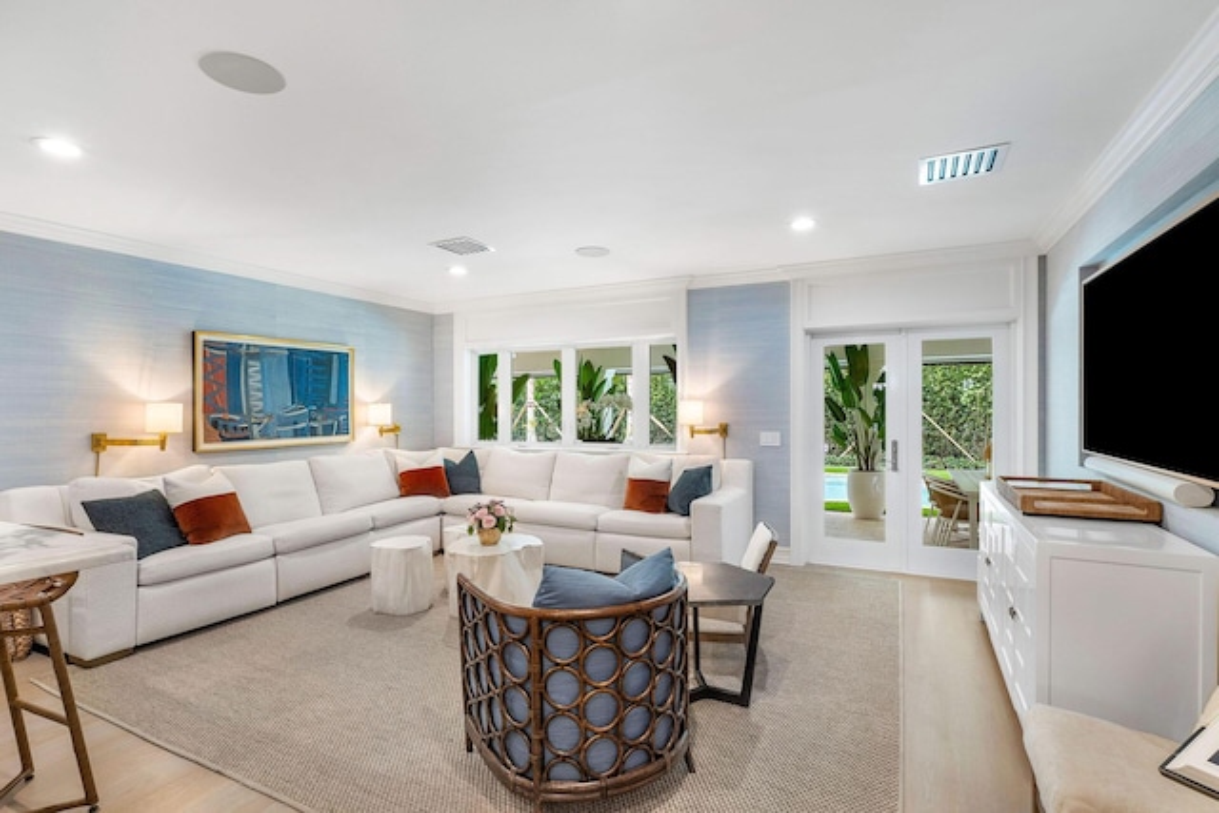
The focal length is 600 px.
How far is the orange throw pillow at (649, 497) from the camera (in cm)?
490.6
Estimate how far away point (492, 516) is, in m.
3.88
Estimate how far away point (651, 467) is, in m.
5.05
